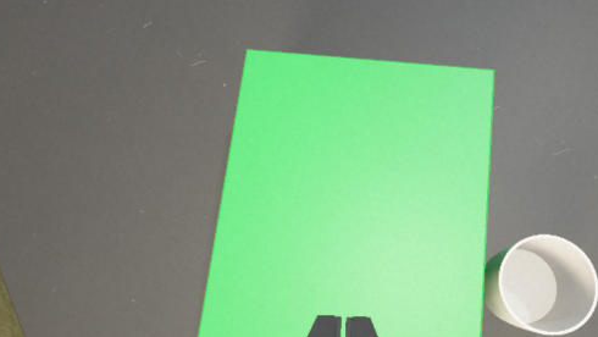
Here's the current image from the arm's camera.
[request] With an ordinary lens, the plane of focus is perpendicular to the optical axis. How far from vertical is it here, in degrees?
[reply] 75
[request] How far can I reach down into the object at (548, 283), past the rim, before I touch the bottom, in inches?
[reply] 2
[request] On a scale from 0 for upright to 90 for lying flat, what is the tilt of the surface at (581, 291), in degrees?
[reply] 1
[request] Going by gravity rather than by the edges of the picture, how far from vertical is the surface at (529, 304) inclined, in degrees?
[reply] 90
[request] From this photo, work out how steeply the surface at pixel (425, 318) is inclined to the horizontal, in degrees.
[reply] 0
